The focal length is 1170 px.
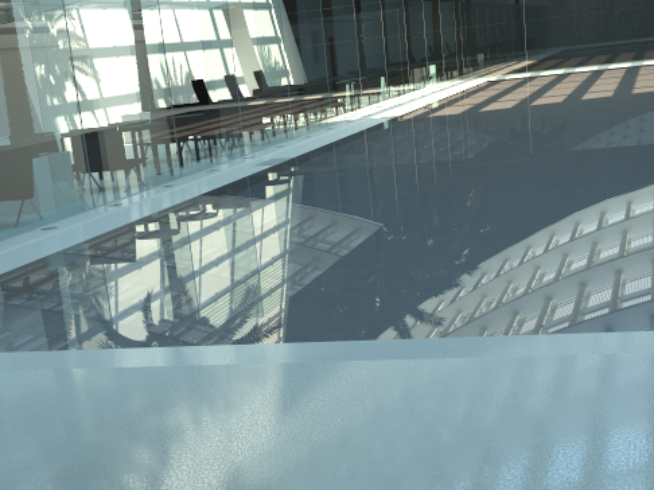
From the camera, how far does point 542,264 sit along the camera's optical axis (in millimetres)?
8171

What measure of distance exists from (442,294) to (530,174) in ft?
20.0

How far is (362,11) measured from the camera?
92.5ft

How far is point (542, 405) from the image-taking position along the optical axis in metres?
4.92

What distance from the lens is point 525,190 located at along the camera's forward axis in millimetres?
12067

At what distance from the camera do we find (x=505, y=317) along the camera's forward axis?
6755 millimetres

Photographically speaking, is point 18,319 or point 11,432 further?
point 18,319

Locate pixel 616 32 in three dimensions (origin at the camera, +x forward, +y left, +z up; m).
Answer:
(40.86, -9.66, 6.97)

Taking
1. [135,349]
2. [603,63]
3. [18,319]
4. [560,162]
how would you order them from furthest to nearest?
[603,63] > [560,162] > [18,319] > [135,349]

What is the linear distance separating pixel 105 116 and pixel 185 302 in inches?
280

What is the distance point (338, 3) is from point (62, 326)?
63.3ft

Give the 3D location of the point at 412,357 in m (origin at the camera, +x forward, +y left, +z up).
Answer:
(5.98, -0.44, -0.58)

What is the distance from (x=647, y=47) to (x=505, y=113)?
18.9 meters

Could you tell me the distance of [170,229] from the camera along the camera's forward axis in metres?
12.0

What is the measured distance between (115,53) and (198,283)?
7.08 metres

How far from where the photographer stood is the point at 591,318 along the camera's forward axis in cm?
652

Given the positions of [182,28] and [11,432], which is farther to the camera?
[182,28]

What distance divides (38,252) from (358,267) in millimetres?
3916

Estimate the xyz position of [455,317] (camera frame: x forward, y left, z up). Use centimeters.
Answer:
(688, -75, -42)

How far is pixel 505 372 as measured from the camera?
547 cm

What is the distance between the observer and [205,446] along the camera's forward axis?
4812 mm

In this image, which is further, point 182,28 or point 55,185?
point 182,28

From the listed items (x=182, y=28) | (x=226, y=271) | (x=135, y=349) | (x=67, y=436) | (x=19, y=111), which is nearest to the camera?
(x=67, y=436)
